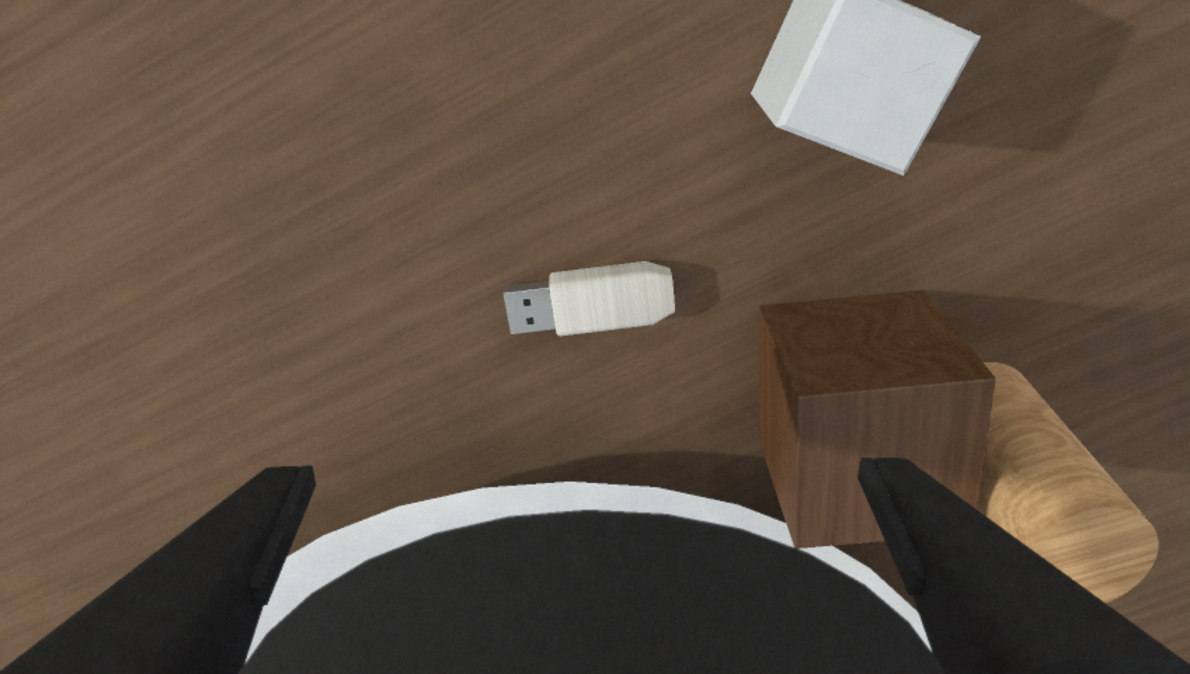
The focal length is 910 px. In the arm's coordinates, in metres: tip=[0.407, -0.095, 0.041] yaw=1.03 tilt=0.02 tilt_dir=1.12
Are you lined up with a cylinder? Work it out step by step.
Cylinder: pixel (1060, 494)
Where the gripper would land: (579, 284)
Offset right in the image ≈ 0.105 m
Offset up in the image ≈ -0.031 m
Image right, in the arm's axes = (cos(yaw), sin(yaw)) = (cos(1.03), sin(1.03)) = (0.515, 0.857)
Image up, in the arm's axes = (-sin(yaw), cos(yaw)) = (-0.857, 0.515)
Move = offset right × image right + offset up × image up = 0.105 × (0.515, 0.857) + (-0.031) × (-0.857, 0.515) = (0.081, 0.074) m
New position = tip + move = (0.407, -0.095) + (0.081, 0.074) = (0.488, -0.021) m
Length of the move = √(0.081² + 0.074²) = 0.110 m
Lined up (within 0.02 m)? 0.110 ≥ 0.02, so no
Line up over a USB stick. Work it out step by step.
USB stick: pixel (591, 299)
Where the gripper would land: (579, 284)
Offset right in the image ≈ 0.002 m
Offset up in the image ≈ -0.003 m
Image right, in the arm's axes = (cos(yaw), sin(yaw)) = (cos(1.03), sin(1.03)) = (0.515, 0.857)
Image up, in the arm's axes = (-sin(yaw), cos(yaw)) = (-0.857, 0.515)
Move = offset right × image right + offset up × image up = 0.002 × (0.515, 0.857) + (-0.003) × (-0.857, 0.515) = (0.004, 0.000) m
New position = tip + move = (0.407, -0.095) + (0.004, 0.000) = (0.411, -0.095) m
Length of the move = √(0.004² + 0.000²) = 0.004 m
Lined up before moving (within 0.02 m)? 0.004 < 0.02, so yes
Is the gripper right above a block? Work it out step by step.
Block: pixel (865, 406)
Where the gripper would land: (579, 284)
Offset right in the image ≈ 0.062 m
Offset up in the image ≈ -0.013 m
Image right, in the arm's axes = (cos(yaw), sin(yaw)) = (cos(1.03), sin(1.03)) = (0.515, 0.857)
Image up, in the arm's axes = (-sin(yaw), cos(yaw)) = (-0.857, 0.515)
Move = offset right × image right + offset up × image up = 0.062 × (0.515, 0.857) + (-0.013) × (-0.857, 0.515) = (0.043, 0.046) m
New position = tip + move = (0.407, -0.095) + (0.043, 0.046) = (0.450, -0.049) m
Length of the move = √(0.043² + 0.046²) = 0.063 m
Lined up (within 0.02 m)? 0.063 ≥ 0.02, so no
